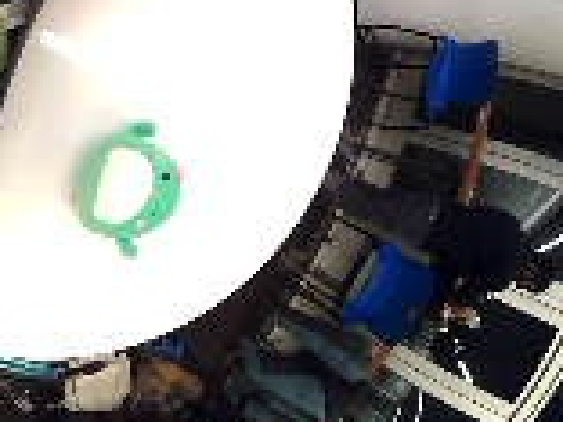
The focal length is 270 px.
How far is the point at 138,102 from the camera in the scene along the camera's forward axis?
29.0 centimetres

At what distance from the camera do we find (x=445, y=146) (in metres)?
2.464

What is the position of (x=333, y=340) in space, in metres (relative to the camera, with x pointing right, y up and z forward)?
(0.306, -0.707, 1.471)

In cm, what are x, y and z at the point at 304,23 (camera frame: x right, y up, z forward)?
(6.3, 35.1, 44.8)

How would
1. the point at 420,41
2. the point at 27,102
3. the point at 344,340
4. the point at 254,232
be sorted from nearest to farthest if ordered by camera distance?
the point at 27,102 → the point at 254,232 → the point at 344,340 → the point at 420,41

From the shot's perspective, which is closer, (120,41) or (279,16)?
(120,41)

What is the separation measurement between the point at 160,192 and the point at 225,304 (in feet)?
5.883

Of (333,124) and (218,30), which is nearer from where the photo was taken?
(218,30)

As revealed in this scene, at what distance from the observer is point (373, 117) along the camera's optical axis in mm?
2587

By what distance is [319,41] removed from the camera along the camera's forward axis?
0.499 m

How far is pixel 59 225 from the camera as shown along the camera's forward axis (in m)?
0.276

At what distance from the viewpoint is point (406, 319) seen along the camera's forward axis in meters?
1.460

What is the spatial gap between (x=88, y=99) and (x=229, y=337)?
7.393ft

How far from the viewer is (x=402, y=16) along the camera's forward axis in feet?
5.207

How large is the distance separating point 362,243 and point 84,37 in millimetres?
2732

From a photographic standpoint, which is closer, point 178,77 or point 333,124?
point 178,77

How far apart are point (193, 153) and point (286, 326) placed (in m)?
1.379

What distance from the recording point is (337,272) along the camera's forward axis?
9.173 ft

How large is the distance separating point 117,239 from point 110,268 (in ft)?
0.407

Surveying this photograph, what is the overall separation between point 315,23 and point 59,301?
0.678 m

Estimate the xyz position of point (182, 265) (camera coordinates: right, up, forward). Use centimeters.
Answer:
(-17.2, -10.2, 46.8)

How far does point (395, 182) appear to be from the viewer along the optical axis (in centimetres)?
270.1

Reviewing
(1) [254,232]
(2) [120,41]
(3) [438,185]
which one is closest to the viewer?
(2) [120,41]
